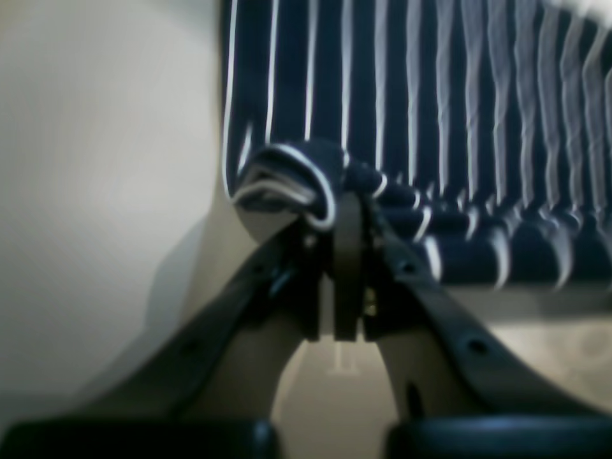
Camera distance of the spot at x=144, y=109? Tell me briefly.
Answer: That's 200 millimetres.
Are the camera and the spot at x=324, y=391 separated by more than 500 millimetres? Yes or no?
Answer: No.
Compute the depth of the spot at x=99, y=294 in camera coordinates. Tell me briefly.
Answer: That's 191 millimetres.
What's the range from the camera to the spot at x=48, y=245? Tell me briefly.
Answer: 190 millimetres, roughly.
